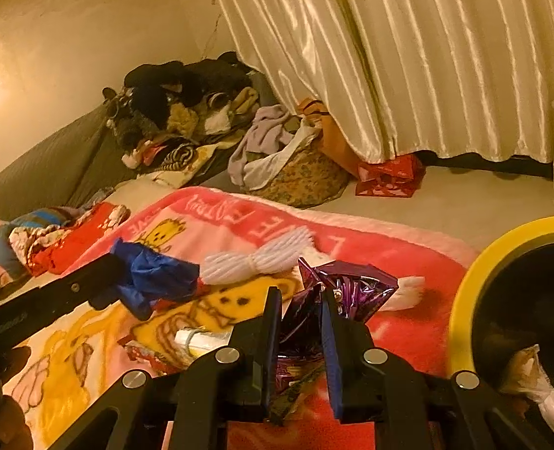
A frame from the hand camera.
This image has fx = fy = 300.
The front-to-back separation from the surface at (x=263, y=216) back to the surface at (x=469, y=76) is 44.8 centimeters.
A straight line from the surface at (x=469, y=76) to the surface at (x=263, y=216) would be 108.9 centimeters long.
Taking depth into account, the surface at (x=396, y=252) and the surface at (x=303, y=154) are 116.9 centimeters apart.
